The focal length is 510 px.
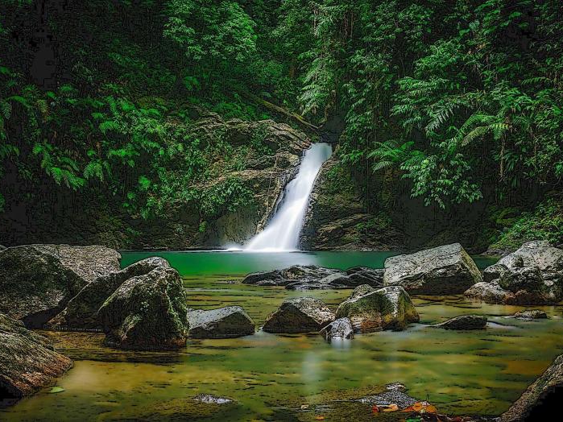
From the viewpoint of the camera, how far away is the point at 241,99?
24.2 meters

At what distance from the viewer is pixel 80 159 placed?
60.5 feet

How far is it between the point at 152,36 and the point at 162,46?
78 centimetres

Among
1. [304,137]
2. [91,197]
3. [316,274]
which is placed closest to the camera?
[316,274]

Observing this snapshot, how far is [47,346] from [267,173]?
16.3 m

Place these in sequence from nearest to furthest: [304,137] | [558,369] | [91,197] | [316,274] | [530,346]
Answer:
[558,369] → [530,346] → [316,274] → [91,197] → [304,137]

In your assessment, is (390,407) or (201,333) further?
(201,333)

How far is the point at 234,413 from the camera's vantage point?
264cm

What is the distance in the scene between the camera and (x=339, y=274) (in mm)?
8951

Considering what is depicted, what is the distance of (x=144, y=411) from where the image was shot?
2.64m

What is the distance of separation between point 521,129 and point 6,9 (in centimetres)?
1858

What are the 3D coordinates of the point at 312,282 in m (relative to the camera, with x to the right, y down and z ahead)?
(0.51, 1.20, 8.68)

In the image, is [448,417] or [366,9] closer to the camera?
[448,417]

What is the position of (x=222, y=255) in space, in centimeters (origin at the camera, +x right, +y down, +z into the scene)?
(-184, 140, 1603)

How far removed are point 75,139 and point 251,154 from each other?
6664 mm

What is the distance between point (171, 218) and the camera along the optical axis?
19.2 meters

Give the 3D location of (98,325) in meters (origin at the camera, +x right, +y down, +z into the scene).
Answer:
(-1.70, 1.07, 4.74)

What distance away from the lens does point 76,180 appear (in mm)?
16917

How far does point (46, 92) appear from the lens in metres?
18.8

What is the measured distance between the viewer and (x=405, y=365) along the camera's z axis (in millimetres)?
3676

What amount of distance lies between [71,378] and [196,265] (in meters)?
9.59

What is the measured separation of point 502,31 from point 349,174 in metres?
6.73

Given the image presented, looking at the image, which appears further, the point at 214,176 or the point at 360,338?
the point at 214,176
